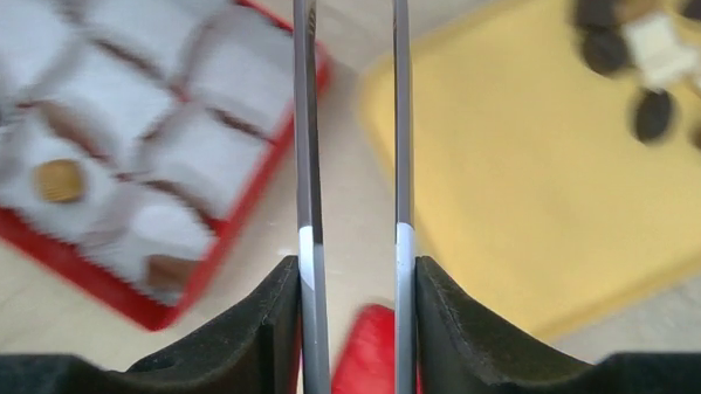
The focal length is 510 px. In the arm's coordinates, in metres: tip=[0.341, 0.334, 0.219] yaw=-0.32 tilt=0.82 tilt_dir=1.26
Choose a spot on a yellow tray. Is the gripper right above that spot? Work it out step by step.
Yellow tray: at (572, 216)
Going straight down, the gripper lands at: (365, 214)
Offset right in the picture ~ 0.142 m
Offset up in the picture ~ -0.002 m
Picture right, in the arm's axes = (cos(yaw), sin(yaw)) = (cos(-0.32), sin(-0.32)) = (0.949, -0.315)
Picture up, in the arm's axes = (-sin(yaw), cos(yaw)) = (0.315, 0.949)
Move = offset right * picture right + offset up * picture up = 0.142 * (0.949, -0.315) + (-0.002) * (0.315, 0.949) = (0.134, -0.047) m
Goal = tip + move = (0.341, 0.334) + (0.134, -0.047) = (0.475, 0.287) m
Distance to move = sqrt(0.134**2 + (-0.047)**2) = 0.142 m
Lined up (within 0.02 m)? 0.142 >= 0.02, so no
